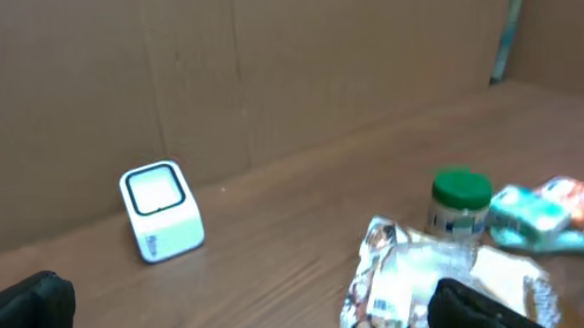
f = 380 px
How far sideways must you move the gripper to be aligned with the green lid? A rough figure will do. Don't use digits.
Answer:
Right by twenty-six centimetres
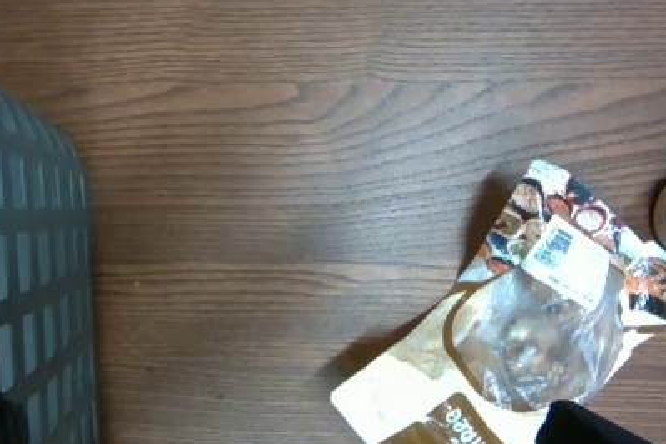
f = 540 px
How far sideways must you move the gripper to be aligned with the white label located at (568, 262)? A rough figure will do. Don't use digits.
Answer:
Right by seventeen centimetres
